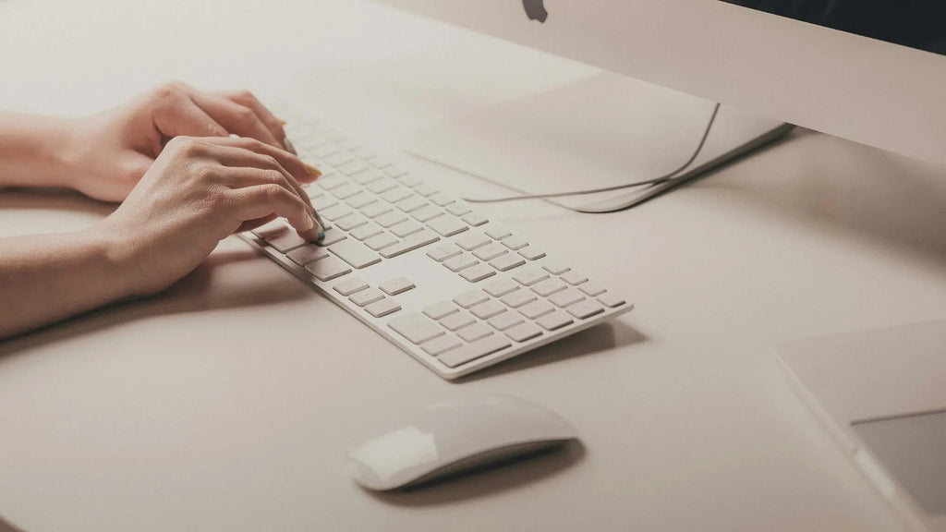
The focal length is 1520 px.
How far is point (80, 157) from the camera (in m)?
1.038
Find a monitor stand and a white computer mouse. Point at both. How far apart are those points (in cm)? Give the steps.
Monitor stand: pixel (593, 141), depth ≈ 112.4 cm
White computer mouse: pixel (454, 441), depth ≈ 77.0 cm
Difference in the image plane ≈ 20.6 cm
Depth difference = 112.4 − 77.0 = 35.4 cm
Total distance = √(difference in the image plane² + depth difference²) = √(20.6² + 35.4²) = 41.0 cm
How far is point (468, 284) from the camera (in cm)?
91.1
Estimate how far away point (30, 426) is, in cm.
81.7
